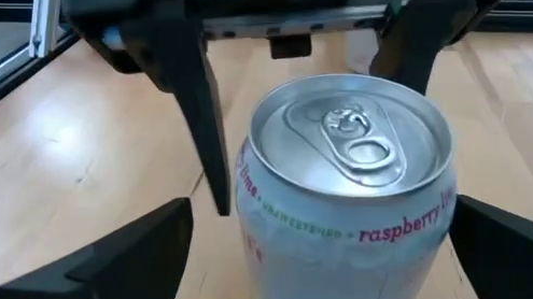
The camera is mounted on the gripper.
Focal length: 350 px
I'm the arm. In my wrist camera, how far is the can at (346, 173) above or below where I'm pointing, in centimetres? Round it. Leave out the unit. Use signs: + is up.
2

